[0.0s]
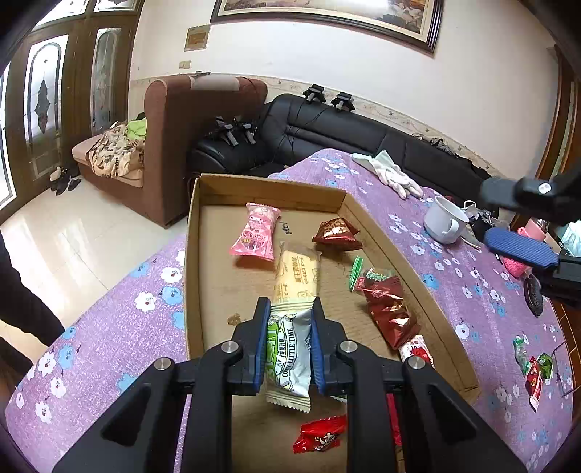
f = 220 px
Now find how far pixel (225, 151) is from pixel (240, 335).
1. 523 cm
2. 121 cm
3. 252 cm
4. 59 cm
2
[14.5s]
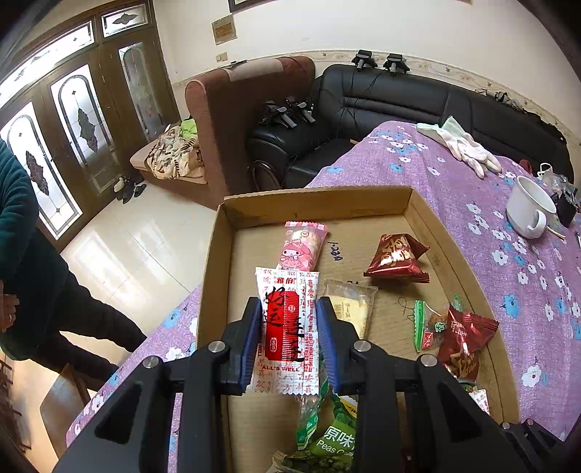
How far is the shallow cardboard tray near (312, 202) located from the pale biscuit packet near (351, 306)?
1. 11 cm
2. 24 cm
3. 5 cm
1
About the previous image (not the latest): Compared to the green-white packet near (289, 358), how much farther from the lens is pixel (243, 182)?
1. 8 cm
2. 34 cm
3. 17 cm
3
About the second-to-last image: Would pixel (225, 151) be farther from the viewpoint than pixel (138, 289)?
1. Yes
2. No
1
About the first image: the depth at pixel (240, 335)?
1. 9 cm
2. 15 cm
1
